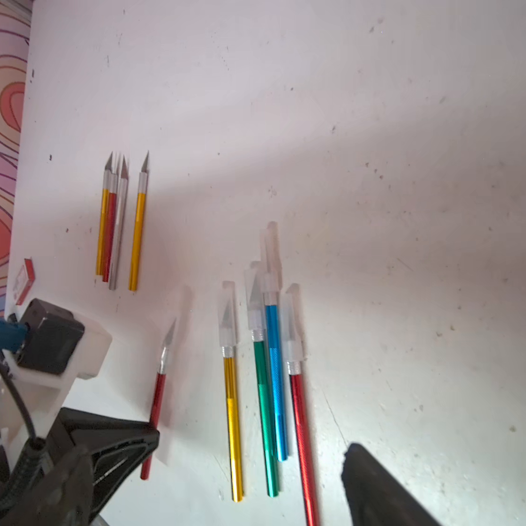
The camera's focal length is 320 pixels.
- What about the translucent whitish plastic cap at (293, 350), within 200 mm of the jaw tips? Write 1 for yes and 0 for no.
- 1
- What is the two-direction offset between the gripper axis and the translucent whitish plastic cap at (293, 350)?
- right 45 mm; down 39 mm
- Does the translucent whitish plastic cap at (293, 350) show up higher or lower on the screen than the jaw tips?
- higher
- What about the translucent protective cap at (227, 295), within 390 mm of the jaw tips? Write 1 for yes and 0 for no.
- 1
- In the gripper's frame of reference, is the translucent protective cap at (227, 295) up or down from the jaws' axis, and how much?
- down 32 mm
